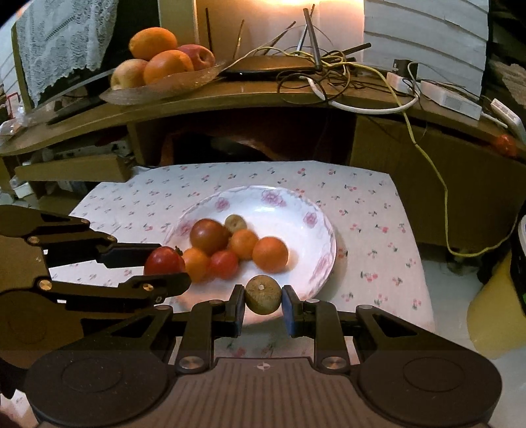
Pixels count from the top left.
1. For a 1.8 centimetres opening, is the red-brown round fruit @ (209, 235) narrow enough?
No.
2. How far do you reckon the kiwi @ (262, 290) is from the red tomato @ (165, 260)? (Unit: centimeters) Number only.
7.5
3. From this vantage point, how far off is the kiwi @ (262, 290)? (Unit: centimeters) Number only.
13.5
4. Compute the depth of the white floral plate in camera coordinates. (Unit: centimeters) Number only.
29.8
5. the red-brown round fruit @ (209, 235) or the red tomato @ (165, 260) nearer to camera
red tomato
